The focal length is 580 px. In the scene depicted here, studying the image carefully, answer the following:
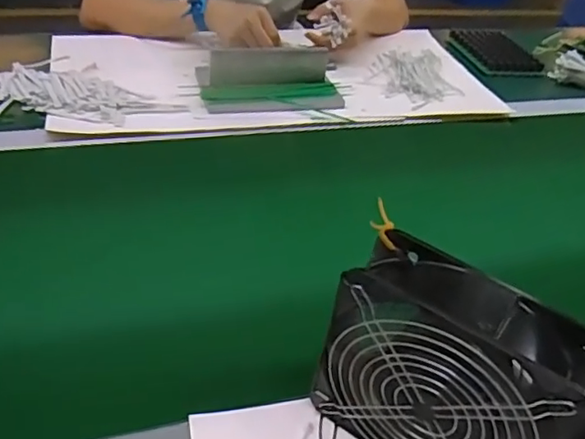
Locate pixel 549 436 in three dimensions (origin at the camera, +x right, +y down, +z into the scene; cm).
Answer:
(13.8, 11.7, 31.2)

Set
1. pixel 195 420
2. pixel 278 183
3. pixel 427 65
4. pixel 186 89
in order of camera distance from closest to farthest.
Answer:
pixel 195 420
pixel 186 89
pixel 427 65
pixel 278 183

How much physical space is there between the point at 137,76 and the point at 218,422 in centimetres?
56.1

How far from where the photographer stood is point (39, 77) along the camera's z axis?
0.772 meters

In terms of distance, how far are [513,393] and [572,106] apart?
751 millimetres

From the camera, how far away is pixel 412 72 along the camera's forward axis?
3.001 ft

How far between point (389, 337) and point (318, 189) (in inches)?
36.19

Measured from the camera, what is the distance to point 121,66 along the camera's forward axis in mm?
838

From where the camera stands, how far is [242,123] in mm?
771

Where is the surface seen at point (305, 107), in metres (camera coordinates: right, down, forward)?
(0.017, -0.153, 0.787)

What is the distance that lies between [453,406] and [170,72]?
2.123ft

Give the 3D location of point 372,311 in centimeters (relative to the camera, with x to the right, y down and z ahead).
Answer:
(4.7, 5.4, 34.0)

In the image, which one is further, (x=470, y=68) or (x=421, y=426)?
(x=470, y=68)

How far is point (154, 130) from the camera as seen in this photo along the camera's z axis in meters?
0.737

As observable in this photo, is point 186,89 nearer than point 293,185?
Yes

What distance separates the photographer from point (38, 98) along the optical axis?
0.741 m

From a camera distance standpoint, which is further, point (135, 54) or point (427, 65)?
point (427, 65)

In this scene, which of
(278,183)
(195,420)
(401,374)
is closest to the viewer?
(401,374)

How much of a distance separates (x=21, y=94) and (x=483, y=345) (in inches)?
26.12

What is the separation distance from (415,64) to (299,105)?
0.260 metres

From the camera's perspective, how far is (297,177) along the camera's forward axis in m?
1.243

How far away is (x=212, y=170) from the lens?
1.200m

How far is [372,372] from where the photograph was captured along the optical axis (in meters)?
0.369
